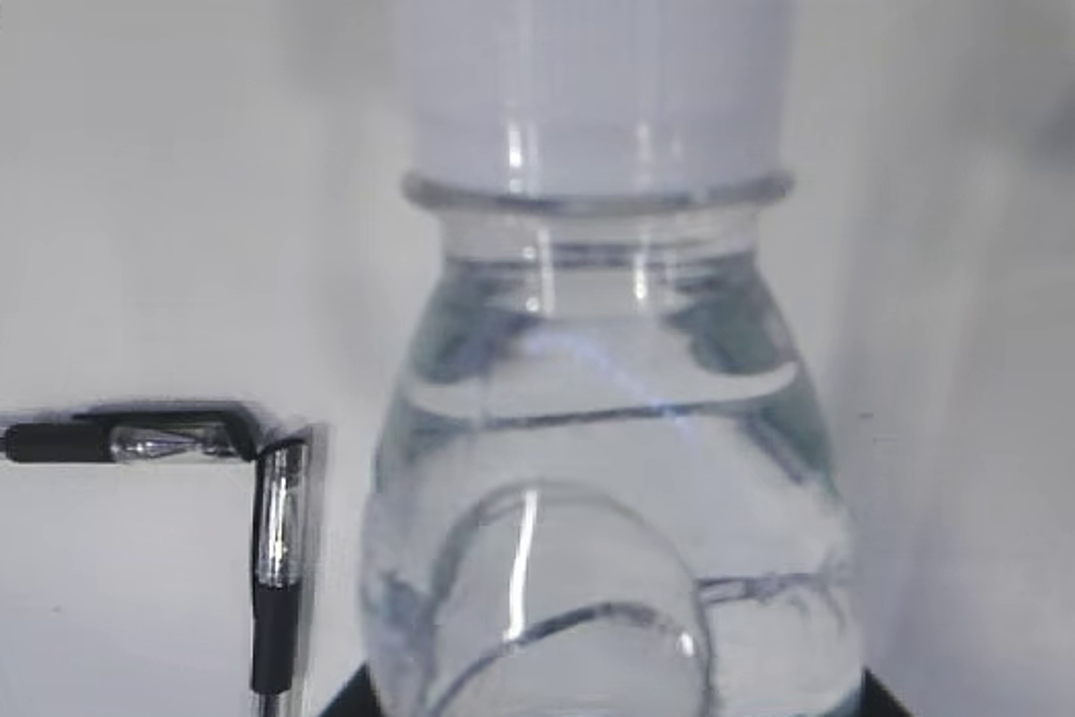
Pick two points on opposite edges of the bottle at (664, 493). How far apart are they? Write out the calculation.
True size ~ 11.8 cm
Opposite edges: (371, 493), (835, 493)
Size in pixels = 835 - 371 = 464 px
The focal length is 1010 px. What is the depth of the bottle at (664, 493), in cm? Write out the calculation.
Depth = focal length * true size / size in pixels = 1010 * 11.8 / 464 = 25.7 cm
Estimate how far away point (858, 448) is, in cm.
23.0
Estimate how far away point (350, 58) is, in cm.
23.3
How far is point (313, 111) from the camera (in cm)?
23.8
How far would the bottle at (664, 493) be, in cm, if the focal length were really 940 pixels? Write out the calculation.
Depth = focal length * true size / size in pixels = 940 * 11.8 / 464 = 23.9 cm
